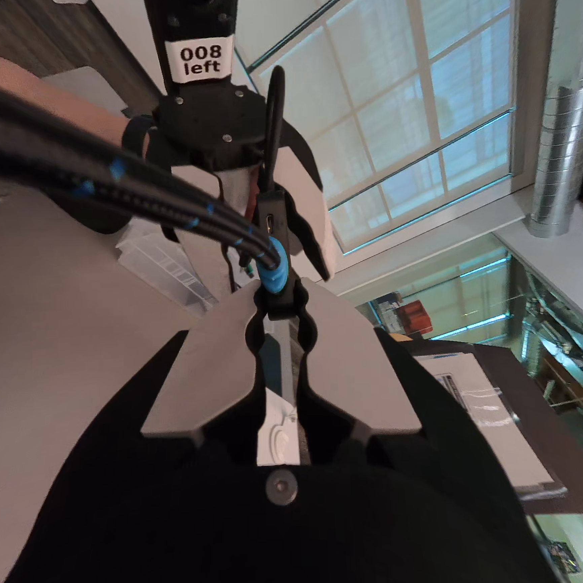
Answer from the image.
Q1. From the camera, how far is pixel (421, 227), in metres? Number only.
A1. 3.51

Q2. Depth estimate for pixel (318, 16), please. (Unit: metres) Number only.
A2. 2.16

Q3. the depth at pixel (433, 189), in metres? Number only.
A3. 3.26

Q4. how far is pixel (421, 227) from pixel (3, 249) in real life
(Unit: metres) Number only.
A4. 3.85

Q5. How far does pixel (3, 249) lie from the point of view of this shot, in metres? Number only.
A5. 0.28

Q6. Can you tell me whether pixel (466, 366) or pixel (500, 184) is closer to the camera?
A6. pixel (466, 366)

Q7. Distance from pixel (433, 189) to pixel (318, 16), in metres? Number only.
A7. 2.05

